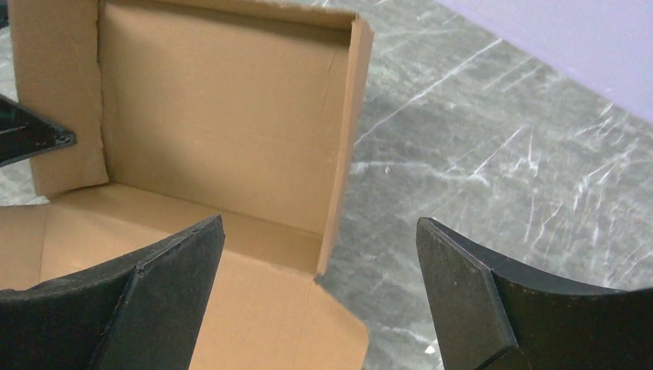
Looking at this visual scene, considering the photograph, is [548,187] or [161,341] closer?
[161,341]

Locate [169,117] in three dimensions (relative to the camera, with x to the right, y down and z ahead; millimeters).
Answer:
(-154, -62, 314)

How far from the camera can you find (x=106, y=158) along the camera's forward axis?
0.342m

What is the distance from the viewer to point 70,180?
31.5 cm

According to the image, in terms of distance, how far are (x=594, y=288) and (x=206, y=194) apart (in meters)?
0.313

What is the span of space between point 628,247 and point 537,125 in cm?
16.8

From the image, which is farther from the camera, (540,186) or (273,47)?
(540,186)

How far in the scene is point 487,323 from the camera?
82 mm

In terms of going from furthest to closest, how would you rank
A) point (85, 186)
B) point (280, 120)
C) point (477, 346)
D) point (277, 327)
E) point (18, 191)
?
point (18, 191) → point (85, 186) → point (280, 120) → point (277, 327) → point (477, 346)

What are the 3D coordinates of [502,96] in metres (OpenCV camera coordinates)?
(0.218, -0.111, 0.426)

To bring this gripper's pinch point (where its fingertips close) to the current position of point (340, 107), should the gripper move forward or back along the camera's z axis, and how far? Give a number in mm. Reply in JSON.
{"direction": "forward", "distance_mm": 128}

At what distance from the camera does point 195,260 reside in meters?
0.119

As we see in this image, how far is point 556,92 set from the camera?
0.428m

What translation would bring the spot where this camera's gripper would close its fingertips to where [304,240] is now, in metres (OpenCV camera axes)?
(-0.019, 0.032, 0.152)

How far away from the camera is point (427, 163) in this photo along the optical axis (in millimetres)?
396

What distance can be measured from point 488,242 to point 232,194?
0.277 metres

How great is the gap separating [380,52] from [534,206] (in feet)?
0.885

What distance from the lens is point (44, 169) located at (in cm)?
29.3

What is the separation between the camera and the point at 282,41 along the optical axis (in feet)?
0.897

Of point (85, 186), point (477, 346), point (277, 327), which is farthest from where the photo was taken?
point (85, 186)

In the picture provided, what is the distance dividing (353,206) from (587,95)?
339 mm

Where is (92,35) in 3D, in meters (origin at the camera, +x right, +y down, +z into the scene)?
(-0.218, -0.134, 0.299)

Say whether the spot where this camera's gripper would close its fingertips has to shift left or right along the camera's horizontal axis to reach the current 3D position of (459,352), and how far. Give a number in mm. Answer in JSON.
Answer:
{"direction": "right", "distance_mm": 44}

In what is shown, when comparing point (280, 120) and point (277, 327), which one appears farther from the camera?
point (280, 120)

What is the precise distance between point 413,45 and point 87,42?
36.8 cm

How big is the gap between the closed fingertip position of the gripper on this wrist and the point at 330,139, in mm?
148

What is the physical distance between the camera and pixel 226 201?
32.4cm
